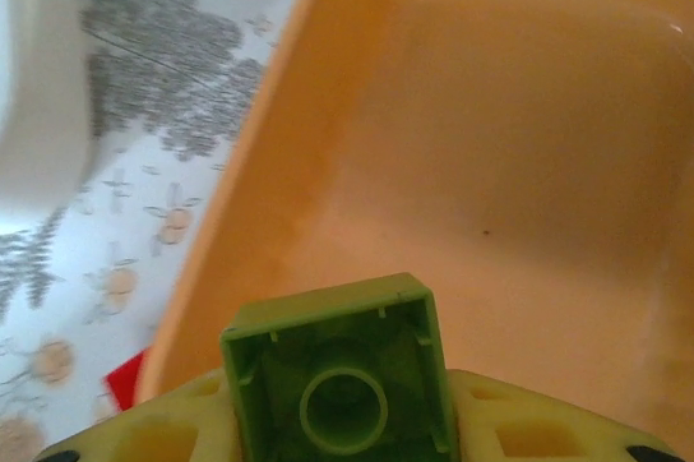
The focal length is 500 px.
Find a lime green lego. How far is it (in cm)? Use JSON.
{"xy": [334, 370], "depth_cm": 7.5}
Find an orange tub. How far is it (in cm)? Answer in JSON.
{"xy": [502, 110], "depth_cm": 20.5}
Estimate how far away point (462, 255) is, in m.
0.194
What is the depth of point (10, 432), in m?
0.209
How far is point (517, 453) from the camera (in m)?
0.069
